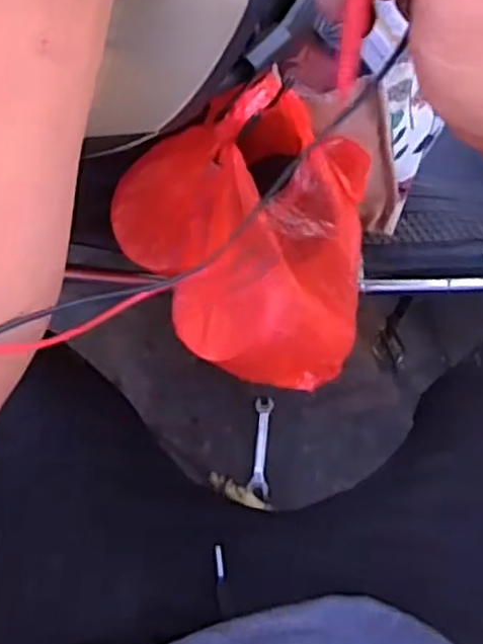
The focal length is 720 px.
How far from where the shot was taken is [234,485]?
1.027m

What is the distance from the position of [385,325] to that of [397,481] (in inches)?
15.21

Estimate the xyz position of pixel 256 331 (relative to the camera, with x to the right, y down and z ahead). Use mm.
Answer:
(11, 7, 529)

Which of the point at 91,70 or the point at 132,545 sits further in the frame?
the point at 132,545

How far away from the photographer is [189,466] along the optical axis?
1042 millimetres

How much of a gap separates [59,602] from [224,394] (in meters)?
0.470

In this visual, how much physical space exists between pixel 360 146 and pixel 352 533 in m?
0.350

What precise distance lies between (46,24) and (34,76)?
0.017m

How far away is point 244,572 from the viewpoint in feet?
2.064

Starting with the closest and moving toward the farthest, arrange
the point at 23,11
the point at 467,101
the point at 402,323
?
the point at 23,11
the point at 467,101
the point at 402,323

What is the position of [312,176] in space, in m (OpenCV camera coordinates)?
(0.048, -0.099, 0.481)

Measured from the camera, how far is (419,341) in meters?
1.041

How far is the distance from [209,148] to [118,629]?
441 millimetres

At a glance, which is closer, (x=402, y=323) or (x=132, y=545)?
(x=132, y=545)

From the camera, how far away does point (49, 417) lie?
26.63 inches

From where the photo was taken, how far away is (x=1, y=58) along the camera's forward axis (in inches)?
8.50

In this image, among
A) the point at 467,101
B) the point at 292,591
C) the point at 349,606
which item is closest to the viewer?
the point at 467,101

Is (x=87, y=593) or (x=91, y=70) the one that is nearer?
(x=91, y=70)

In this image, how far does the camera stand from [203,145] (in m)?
0.430

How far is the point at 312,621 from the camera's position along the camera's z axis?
0.527m

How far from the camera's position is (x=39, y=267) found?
11.39 inches

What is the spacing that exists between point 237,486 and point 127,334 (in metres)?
0.267

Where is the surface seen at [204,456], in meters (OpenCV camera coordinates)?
(-0.052, 0.186, 1.032)
